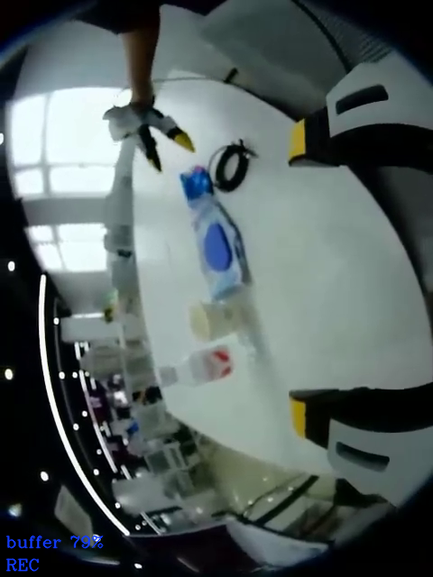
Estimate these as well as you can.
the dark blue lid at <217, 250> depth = 40 cm
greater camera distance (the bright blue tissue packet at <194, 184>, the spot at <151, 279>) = the spot at <151, 279>
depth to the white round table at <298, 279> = 25 cm
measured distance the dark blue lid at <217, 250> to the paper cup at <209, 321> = 16 cm
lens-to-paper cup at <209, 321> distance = 31 cm
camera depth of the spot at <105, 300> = 537 cm
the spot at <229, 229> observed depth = 37 cm
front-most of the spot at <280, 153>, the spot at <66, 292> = the spot at <280, 153>
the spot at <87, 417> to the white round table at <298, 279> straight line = 648 cm
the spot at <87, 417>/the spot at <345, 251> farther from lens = the spot at <87, 417>
